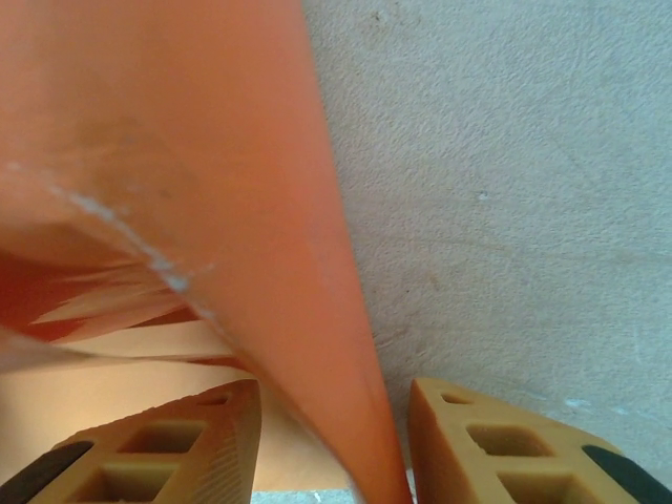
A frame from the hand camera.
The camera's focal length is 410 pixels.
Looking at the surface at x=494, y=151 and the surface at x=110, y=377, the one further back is the surface at x=110, y=377.
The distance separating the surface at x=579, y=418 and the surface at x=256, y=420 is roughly sixty-nine millimetres.
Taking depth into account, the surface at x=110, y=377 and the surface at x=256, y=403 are forty-seven millimetres apart.
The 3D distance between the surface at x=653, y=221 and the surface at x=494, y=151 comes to thirty-four millimetres.
